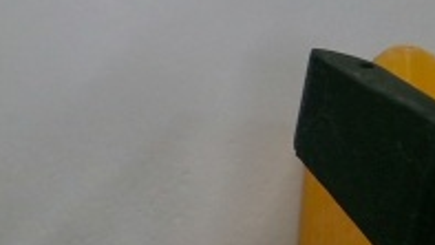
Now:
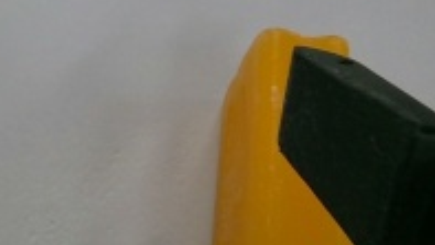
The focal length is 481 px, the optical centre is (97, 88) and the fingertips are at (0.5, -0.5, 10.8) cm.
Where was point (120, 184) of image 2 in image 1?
[189, 209]
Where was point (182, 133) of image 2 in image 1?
[260, 158]
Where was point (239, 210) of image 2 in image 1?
out of view
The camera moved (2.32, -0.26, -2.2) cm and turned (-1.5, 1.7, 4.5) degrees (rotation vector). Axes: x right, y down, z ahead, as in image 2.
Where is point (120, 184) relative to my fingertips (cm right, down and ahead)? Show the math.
Same point in image 1: (189, 209)
Lens distortion: small
With the camera's turn undone = (189, 209) rotated by (1.5, -1.7, -4.5) degrees = (182, 188)
Parallax in x = 182 - 120 = 62 px
Pixels from centre = 182 - 97 = 85 px
Depth = (focal length * move right - pixels from centre * move ahead) / parallax = (481 * 2.32 - 85 * (-2.2)) / 62 = (1115.92 - (-187)) / 62 = 1302.92 / 62 = 21.0 cm
Right of the camera = (x - centre x) * depth / focal length = (120 - 97) * 21.0 / 481 = 1.0 cm
Down from the camera = (y - centre y) * depth / focal length = (184 - 88) * 21.0 / 481 = 4.2 cm
From the fingertips = (right, down, depth) - fingertips = (1.0, 4.2, 21.0) - (0.5, -0.5, 10.8) = (0.5, 4.7, 10.2) cm
Between the fingers? no
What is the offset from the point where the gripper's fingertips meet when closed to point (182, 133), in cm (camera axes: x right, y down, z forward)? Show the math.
Same point in image 1: (260, 158)
Lens distortion: small
With the camera's turn undone = (260, 158) rotated by (1.5, -1.7, -4.5) degrees = (248, 132)
Parallax in x = 248 - 182 = 66 px
Pixels from centre = 248 - 97 = 151 px
Depth = (focal length * move right - pixels from centre * move ahead) / parallax = (481 * 2.32 - 151 * (-2.2)) / 66 = (1115.92 - (-332.2)) / 66 = 1448.12 / 66 = 21.9 cm
Right of the camera = (x - centre x) * depth / focal length = (182 - 97) * 21.9 / 481 = 3.9 cm
Down from the camera = (y - centre y) * depth / focal length = (133 - 88) * 21.9 / 481 = 2.0 cm
From the fingertips = (right, down, depth) - fingertips = (3.9, 2.0, 21.9) - (0.5, -0.5, 10.8) = (3.4, 2.5, 11.1) cm
Between the fingers? no
